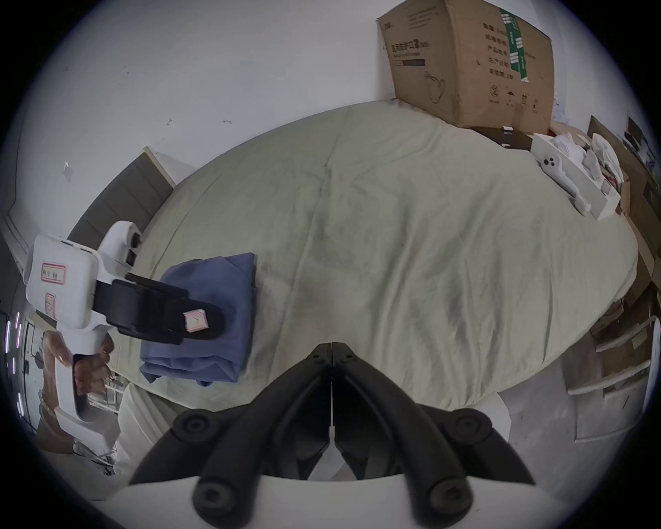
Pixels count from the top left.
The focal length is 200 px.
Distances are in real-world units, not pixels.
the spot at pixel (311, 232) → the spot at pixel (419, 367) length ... 22.7 centimeters.
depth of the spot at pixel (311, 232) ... 29.0 centimeters.
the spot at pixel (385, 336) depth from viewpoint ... 18.0 centimeters.
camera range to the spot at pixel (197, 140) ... 83.3 centimeters.
